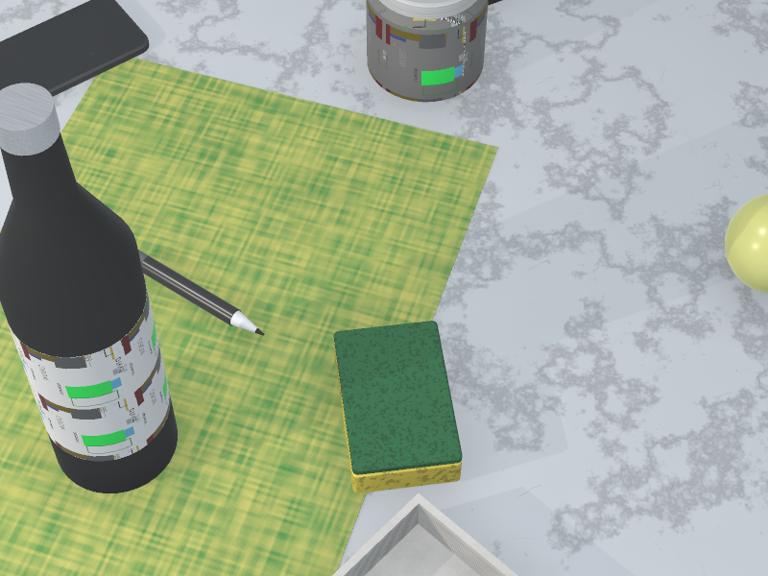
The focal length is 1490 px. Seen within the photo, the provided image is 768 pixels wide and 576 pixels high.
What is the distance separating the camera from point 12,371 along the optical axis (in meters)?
0.956

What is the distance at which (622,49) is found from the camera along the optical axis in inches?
44.37

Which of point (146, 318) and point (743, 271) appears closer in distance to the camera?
point (146, 318)

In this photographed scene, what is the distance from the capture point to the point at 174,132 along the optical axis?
1.076 m

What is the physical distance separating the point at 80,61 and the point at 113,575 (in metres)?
0.417

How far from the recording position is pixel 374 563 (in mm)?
869

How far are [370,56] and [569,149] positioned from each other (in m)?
0.161

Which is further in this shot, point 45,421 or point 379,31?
point 379,31

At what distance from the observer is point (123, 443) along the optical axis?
0.861 meters

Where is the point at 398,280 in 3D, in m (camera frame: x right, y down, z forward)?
(0.010, -0.005, 0.998)

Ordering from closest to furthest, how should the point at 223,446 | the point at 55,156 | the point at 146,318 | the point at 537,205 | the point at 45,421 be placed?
the point at 55,156 → the point at 146,318 → the point at 45,421 → the point at 223,446 → the point at 537,205

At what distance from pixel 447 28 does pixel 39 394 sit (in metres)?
0.391

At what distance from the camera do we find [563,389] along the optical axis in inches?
37.33

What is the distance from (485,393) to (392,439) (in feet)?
0.277

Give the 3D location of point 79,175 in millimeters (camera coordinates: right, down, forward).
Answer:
(-216, -80, 1053)

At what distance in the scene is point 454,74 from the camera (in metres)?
1.070

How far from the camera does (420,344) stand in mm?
932

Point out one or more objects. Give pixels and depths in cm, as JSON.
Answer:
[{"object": "bottle", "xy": [79, 310], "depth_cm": 75.3}, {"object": "sponge", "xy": [396, 407], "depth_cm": 90.5}]
